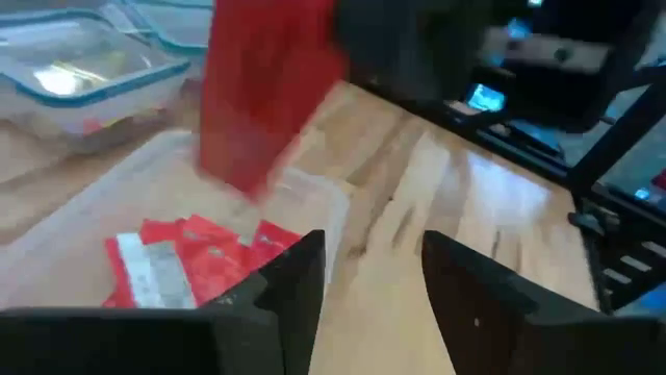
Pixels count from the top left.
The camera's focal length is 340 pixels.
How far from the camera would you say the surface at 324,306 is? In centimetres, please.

It's roughly 31.1cm from the lens.

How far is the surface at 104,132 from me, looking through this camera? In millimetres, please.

357mm or so.

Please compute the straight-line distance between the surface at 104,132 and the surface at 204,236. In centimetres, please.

Around 17.6cm.

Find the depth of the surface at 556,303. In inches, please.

2.4in from the camera.

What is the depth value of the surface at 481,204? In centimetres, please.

It's roughly 51.4cm from the lens.

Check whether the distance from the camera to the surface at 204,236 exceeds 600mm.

Nope.

